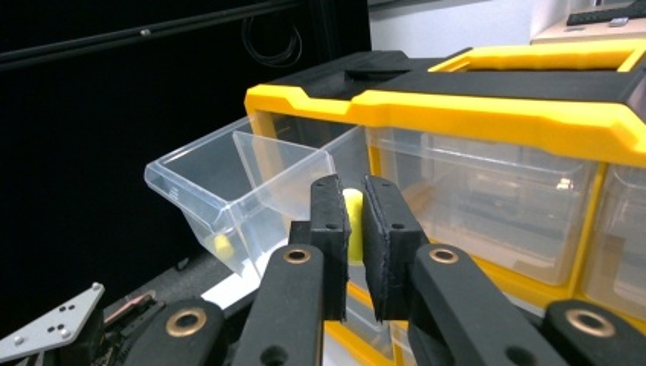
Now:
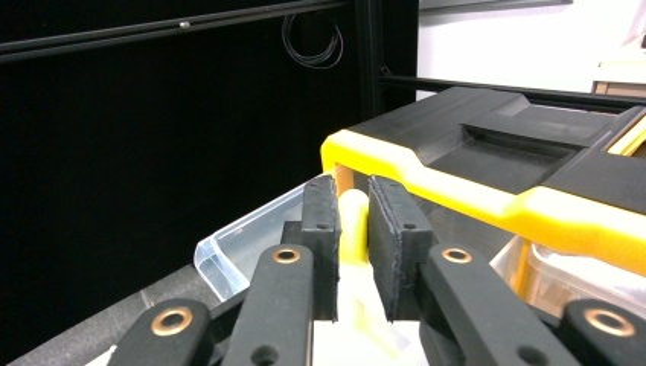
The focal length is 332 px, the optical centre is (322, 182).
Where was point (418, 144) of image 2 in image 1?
[307, 84]
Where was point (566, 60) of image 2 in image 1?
[503, 42]
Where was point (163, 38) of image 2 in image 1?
[128, 46]
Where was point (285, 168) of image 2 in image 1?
hidden
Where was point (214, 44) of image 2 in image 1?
[176, 50]
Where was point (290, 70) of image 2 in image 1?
[253, 71]
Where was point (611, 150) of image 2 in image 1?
[430, 69]
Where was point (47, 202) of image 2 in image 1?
[24, 212]
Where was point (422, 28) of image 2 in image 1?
[375, 22]
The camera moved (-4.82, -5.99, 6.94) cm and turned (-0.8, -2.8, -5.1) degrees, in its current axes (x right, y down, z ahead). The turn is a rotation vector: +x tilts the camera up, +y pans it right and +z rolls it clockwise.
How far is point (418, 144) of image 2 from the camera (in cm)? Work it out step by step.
In image 1: (307, 84)
Lens distortion: small
Without the rotation = (307, 84) rotated by (0.8, 2.8, 5.1) degrees = (332, 79)
Shift in x = 332 - 418 = -86 px
Pixels from centre = 332 - 322 = 10 px
Depth = (focal length · move right - pixels from centre · move ahead) / shift = (332 · (-4.82) - 10 · 6.94) / (-86) = (-1600.24 - 69.4) / (-86) = -1669.64 / (-86) = 19.4 cm
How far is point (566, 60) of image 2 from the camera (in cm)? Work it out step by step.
In image 1: (503, 42)
Lens distortion: small
Without the rotation = (503, 42) rotated by (0.8, 2.8, 5.1) degrees = (538, 50)
Shift in x = 538 - 566 = -28 px
Pixels from centre = 538 - 322 = 216 px
Depth = (focal length · move right - pixels from centre · move ahead) / shift = (332 · (-4.82) - 216 · 6.94) / (-28) = (-1600.24 - 1499.04) / (-28) = -3099.28 / (-28) = 110.7 cm
